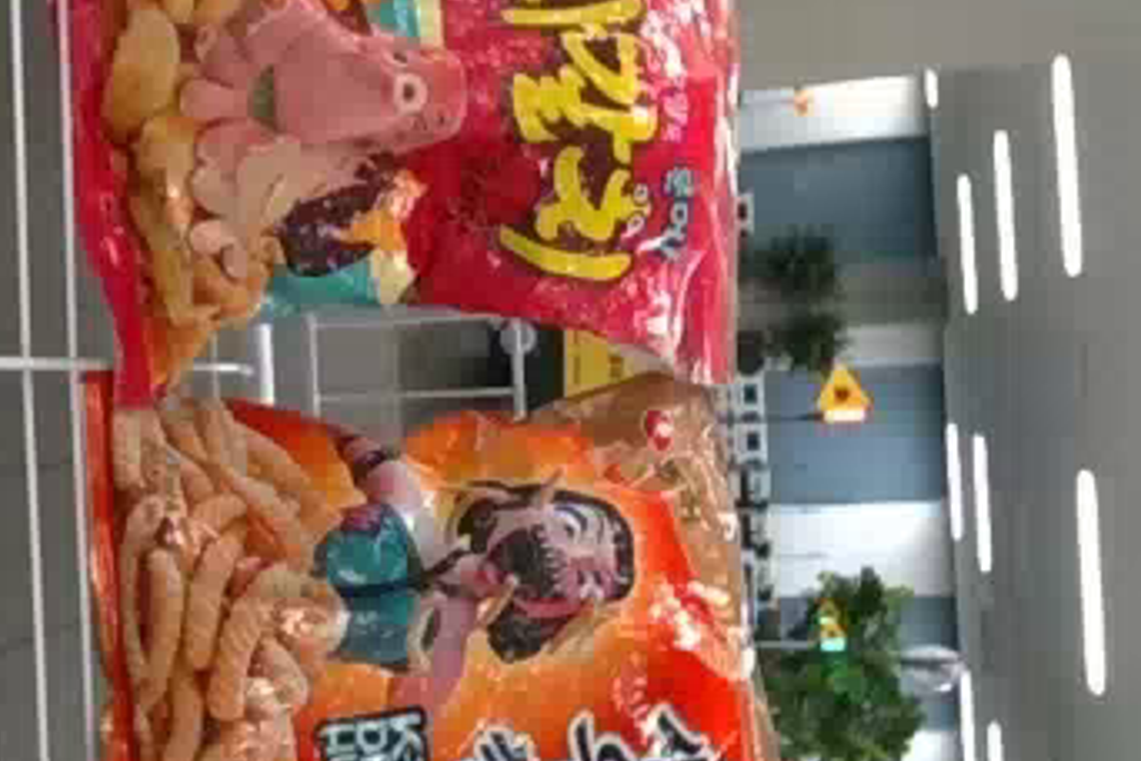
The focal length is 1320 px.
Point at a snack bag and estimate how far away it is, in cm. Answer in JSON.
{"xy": [438, 85], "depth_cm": 36.6}
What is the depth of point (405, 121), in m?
0.363
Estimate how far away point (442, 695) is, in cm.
37.4
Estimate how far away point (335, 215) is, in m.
0.384
